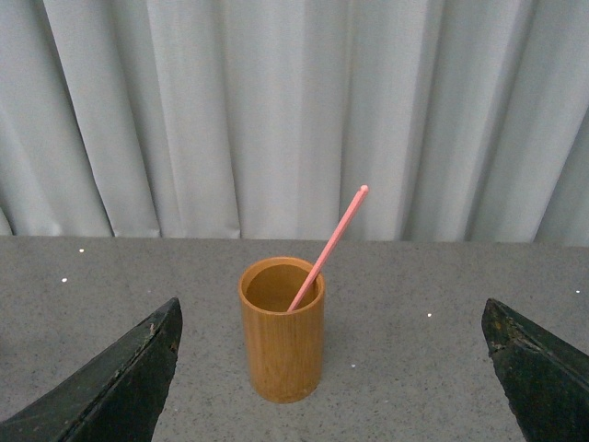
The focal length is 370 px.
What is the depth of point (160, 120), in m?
0.554
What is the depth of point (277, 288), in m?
0.383
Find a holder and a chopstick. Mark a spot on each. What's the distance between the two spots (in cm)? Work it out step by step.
Holder: pixel (282, 331), depth: about 32.5 cm
Chopstick: pixel (329, 246), depth: about 34.2 cm
Difference across the image: about 8.6 cm
Depth difference = 34.2 - 32.5 = 1.7 cm
Distance = sqrt(difference across the image^2 + depth difference^2) = sqrt(8.6^2 + 1.7^2) = 8.8 cm
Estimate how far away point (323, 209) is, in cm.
61.4
